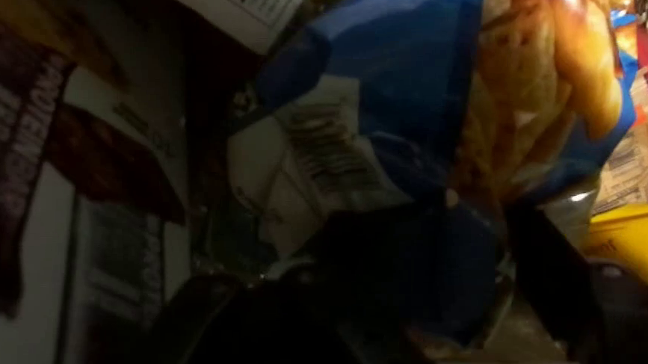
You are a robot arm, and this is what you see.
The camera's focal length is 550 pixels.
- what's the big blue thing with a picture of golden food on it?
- it looks like a plastic bag of packaged food.
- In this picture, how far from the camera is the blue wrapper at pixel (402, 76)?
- 0.131 m.
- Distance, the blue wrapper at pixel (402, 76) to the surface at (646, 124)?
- 0.176 m.
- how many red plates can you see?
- none
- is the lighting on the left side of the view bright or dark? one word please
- dark
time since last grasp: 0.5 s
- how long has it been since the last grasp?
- 0.5 seconds
